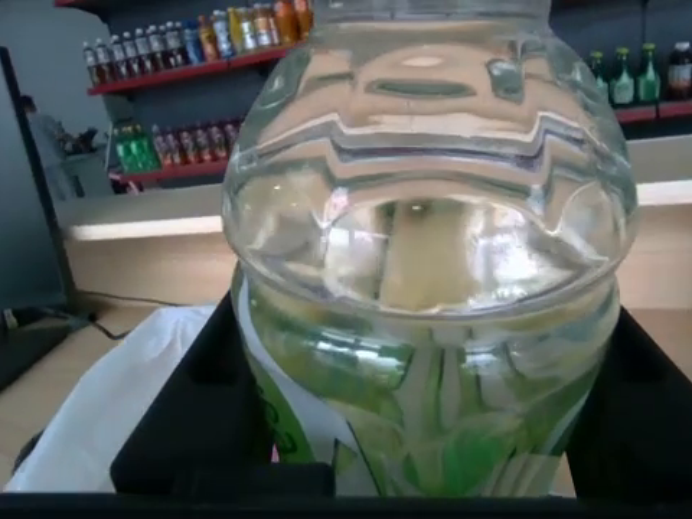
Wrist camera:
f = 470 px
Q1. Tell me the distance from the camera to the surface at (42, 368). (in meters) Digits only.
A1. 0.631

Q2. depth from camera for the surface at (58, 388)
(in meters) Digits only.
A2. 0.577

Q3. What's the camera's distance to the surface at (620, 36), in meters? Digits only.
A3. 1.511

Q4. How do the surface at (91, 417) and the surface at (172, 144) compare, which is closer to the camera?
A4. surface at (91, 417)

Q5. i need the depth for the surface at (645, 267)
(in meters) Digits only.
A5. 0.453

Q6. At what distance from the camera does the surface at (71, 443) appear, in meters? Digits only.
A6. 0.361

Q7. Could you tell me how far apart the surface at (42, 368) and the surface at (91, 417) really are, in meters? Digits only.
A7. 0.318

